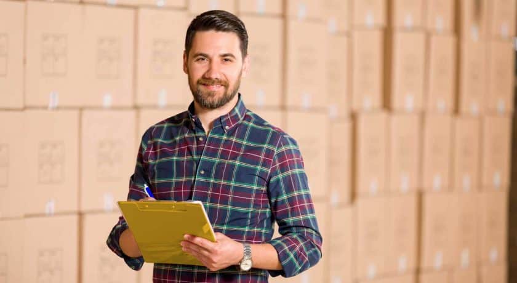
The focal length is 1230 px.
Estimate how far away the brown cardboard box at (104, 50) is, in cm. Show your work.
Edges: (108, 7), (106, 107)
Actual span ≈ 38.7 cm
Span in pixels = sqrt((108 - 106)^2 + (107 - 7)^2) = 100 px
Distance = focal length * actual span / span in pixels = 1230 * 38.7 / 100 = 476.0 cm
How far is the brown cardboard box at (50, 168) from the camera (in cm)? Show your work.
Edges: (51, 110), (50, 213)
Actual span ≈ 38.8 cm
Span in pixels = sqrt((51 - 50)^2 + (213 - 110)^2) = 103 px
Distance = focal length * actual span / span in pixels = 1230 * 38.8 / 103 = 463.3 cm
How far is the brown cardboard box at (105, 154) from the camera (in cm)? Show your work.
Edges: (109, 110), (109, 211)
Actual span ≈ 39.4 cm
Span in pixels = 211 - 110 = 101 px
Distance = focal length * actual span / span in pixels = 1230 * 39.4 / 101 = 479.8 cm
